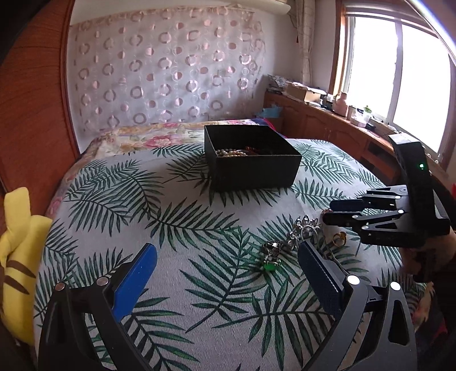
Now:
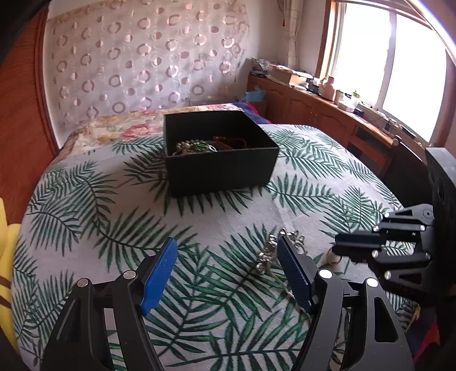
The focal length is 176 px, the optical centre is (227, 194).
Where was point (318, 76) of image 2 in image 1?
[331, 92]
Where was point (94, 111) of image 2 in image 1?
[115, 121]
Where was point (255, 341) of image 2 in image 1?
[288, 302]
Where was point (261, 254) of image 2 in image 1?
[290, 233]
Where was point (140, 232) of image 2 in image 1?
[190, 217]
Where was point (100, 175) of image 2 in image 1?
[145, 172]
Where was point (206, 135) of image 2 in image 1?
[239, 145]
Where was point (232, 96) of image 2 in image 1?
[250, 113]
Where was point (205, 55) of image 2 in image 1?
[223, 71]
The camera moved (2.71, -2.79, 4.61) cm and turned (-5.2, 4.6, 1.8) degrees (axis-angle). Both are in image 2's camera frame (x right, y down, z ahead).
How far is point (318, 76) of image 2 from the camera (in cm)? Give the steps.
In image 1: (331, 92)
Lens distortion: too large to triangulate
Depth ≈ 141.8 cm
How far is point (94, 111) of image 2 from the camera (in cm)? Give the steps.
In image 1: (115, 121)
Lens distortion: too large to triangulate
Depth ≈ 136.4 cm
